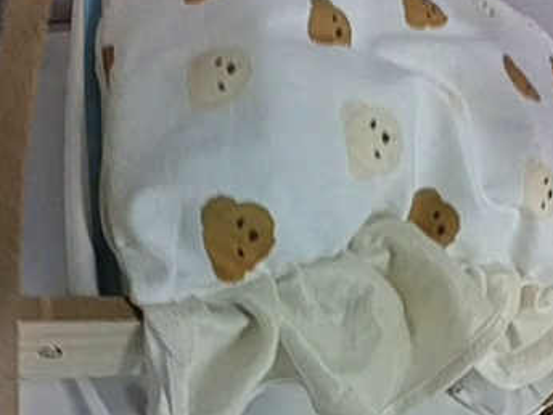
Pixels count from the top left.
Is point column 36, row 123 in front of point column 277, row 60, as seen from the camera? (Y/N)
N
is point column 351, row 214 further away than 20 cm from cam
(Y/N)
Y
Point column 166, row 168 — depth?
about 23.4 cm
